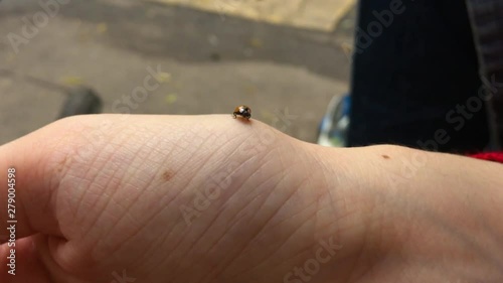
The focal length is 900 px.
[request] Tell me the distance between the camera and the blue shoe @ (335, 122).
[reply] 168 centimetres
